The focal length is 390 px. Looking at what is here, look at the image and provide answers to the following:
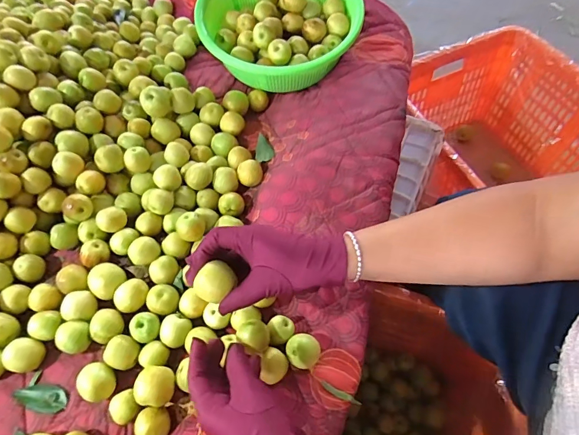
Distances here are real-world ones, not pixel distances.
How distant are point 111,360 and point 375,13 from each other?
0.713 meters

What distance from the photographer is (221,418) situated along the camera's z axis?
31.4 centimetres

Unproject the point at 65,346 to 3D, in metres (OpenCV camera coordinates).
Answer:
(-0.263, 0.151, 0.453)

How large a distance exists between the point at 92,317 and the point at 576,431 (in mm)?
483

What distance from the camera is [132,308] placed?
0.479m

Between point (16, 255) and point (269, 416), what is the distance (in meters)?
0.425

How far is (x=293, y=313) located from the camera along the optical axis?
0.478 meters

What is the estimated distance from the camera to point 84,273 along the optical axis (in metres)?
0.502

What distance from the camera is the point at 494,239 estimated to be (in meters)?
0.355

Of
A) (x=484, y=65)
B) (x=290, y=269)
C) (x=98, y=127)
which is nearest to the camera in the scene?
(x=290, y=269)

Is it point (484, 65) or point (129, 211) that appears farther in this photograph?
point (484, 65)

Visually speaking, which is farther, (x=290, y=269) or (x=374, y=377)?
(x=374, y=377)

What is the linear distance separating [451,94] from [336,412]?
89.3cm

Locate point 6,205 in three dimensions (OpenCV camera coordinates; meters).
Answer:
(-0.383, -0.016, 0.523)

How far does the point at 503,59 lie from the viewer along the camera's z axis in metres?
0.983

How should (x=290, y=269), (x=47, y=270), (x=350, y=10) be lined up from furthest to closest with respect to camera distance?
(x=350, y=10) > (x=47, y=270) > (x=290, y=269)

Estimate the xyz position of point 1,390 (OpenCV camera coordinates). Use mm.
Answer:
(-337, 203, 451)

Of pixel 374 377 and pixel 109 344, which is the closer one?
pixel 109 344

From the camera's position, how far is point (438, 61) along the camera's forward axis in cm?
91.1

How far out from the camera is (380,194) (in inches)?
20.51

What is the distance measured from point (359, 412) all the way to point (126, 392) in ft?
1.540

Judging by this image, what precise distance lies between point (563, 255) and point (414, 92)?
0.707 metres

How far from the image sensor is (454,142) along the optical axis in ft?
3.629
